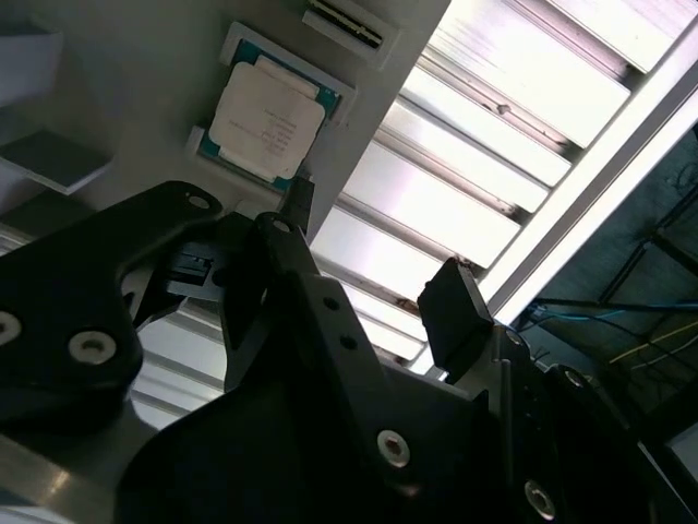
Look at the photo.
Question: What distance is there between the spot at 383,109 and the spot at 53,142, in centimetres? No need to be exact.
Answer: approximately 16 cm

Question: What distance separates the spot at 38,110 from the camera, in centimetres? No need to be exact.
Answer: approximately 20 cm

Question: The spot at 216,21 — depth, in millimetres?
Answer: approximately 183 mm

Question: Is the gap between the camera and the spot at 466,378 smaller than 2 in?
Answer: no

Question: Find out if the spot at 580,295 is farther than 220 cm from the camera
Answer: no

